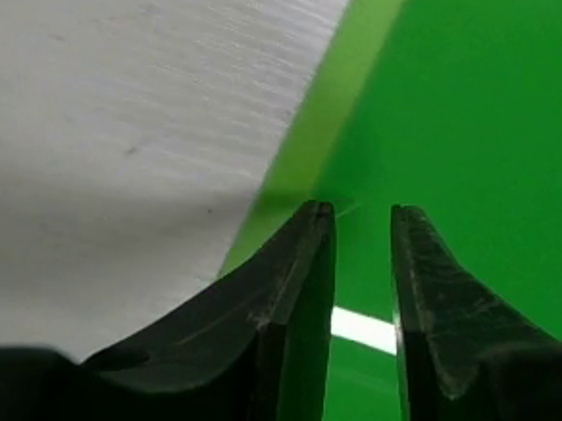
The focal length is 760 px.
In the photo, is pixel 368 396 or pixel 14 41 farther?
pixel 368 396

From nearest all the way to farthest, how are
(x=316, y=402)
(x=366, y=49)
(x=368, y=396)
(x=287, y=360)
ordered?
(x=287, y=360) < (x=316, y=402) < (x=366, y=49) < (x=368, y=396)

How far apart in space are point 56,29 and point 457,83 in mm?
80

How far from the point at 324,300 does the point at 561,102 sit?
73mm

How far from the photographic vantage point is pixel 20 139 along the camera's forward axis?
0.460 ft

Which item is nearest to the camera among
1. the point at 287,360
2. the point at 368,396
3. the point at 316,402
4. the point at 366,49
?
the point at 287,360

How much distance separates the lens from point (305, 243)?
0.120 m

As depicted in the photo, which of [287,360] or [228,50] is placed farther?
[228,50]

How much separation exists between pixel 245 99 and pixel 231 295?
0.193 feet

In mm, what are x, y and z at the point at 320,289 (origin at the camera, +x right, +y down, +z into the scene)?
(7, 13, 132)

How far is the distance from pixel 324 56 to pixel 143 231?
0.049m

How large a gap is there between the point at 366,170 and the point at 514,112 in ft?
0.121

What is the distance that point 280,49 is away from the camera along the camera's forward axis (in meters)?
0.145

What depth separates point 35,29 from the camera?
5.28 inches

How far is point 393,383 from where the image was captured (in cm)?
18.0

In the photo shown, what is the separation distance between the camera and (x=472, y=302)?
0.298 ft

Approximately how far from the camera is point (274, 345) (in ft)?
0.273

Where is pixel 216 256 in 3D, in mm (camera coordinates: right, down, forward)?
(-13, 9, 158)

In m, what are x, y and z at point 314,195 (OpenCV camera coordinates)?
(0.007, -0.003, 0.158)

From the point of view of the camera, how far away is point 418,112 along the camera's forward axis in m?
0.157

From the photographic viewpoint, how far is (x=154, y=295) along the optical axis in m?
0.157
